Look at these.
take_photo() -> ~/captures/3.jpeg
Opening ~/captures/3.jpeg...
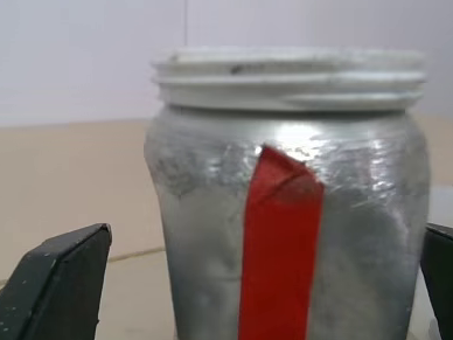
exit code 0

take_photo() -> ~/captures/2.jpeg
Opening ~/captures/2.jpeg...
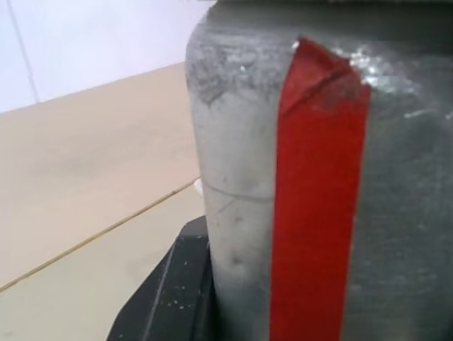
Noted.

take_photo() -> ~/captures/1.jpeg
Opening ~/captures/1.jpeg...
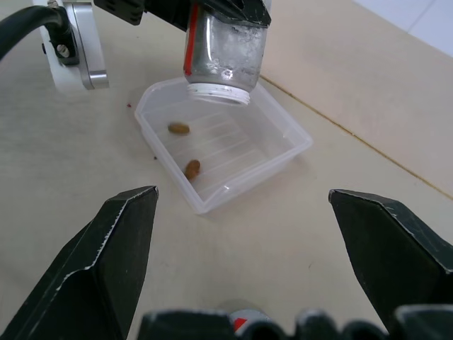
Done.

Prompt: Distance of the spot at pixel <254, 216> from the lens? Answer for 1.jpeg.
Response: around 22.5 centimetres

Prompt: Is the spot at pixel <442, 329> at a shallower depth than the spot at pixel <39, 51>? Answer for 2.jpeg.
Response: yes

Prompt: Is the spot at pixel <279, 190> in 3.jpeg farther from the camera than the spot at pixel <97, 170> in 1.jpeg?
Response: no

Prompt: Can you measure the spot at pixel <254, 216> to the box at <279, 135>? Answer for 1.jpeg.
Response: around 9.1 centimetres

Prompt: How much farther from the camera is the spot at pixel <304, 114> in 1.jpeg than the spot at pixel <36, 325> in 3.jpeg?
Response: 26.0 centimetres

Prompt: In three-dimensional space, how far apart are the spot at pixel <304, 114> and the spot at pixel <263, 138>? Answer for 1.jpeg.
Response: around 7.9 centimetres

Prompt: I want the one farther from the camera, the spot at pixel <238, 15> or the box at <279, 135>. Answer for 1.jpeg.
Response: the box at <279, 135>

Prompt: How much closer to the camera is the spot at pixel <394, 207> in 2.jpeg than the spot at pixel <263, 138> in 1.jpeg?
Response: 22.1 centimetres

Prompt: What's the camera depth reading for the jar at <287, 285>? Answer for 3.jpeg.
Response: around 6.2 centimetres

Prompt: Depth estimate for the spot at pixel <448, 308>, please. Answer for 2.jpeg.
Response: around 5.8 centimetres

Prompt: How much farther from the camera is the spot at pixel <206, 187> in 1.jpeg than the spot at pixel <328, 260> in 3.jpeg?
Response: 16.4 centimetres

